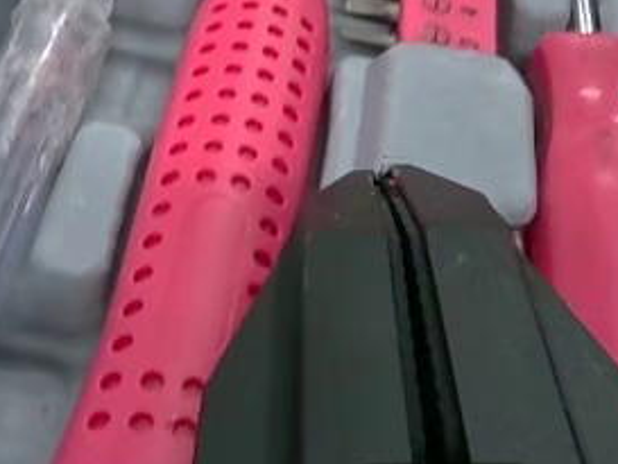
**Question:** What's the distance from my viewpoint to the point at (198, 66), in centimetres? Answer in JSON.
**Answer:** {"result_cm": 12.4}

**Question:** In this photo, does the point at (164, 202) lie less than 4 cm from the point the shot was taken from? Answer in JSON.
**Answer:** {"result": false}

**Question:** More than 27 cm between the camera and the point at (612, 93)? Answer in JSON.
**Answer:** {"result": false}

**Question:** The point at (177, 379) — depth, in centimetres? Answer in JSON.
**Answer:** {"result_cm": 9.6}

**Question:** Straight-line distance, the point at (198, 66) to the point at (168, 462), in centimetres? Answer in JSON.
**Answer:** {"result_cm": 5.7}

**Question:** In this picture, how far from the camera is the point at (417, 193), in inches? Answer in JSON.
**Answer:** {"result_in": 3.4}

